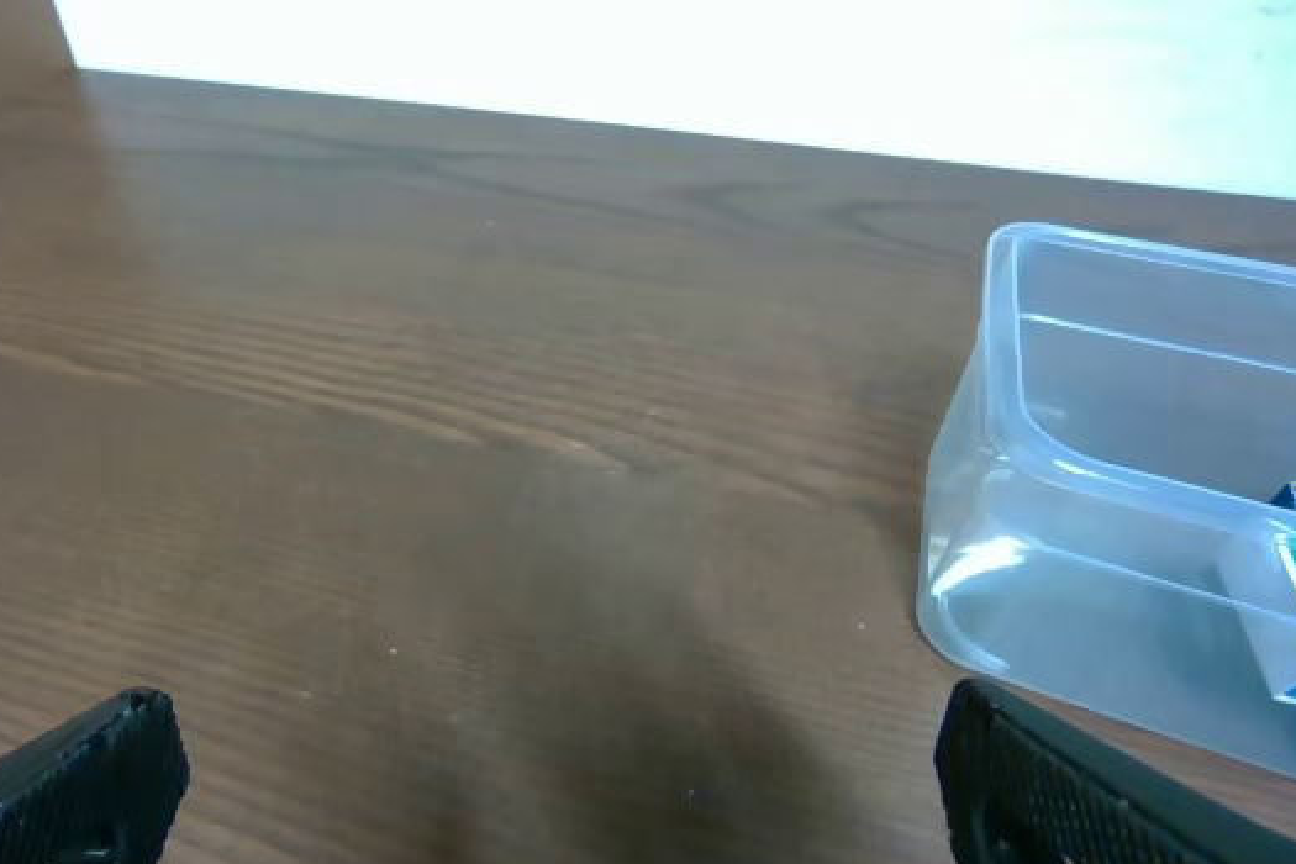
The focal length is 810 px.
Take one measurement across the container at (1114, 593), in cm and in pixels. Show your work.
Actual size ≈ 15.7 cm
Edges: (1110, 715), (1191, 250)
Size in pixels = √((1191 - 1110)² + (715 - 250)²) = 472 px
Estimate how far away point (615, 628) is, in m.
0.273
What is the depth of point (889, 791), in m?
0.234
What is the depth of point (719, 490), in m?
0.322
